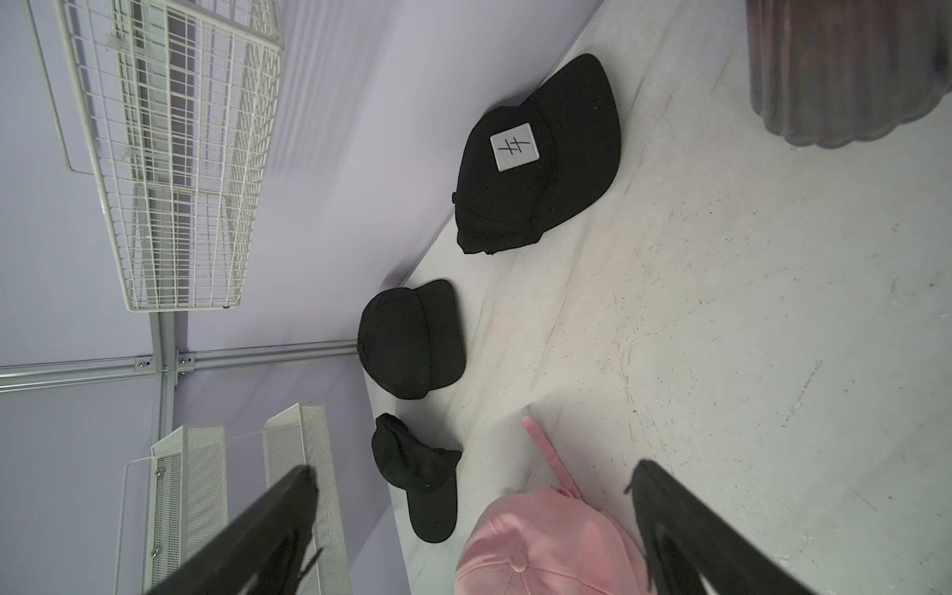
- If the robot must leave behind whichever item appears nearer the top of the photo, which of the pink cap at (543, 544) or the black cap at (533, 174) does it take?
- The pink cap
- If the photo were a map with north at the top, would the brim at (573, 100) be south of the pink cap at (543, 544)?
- No
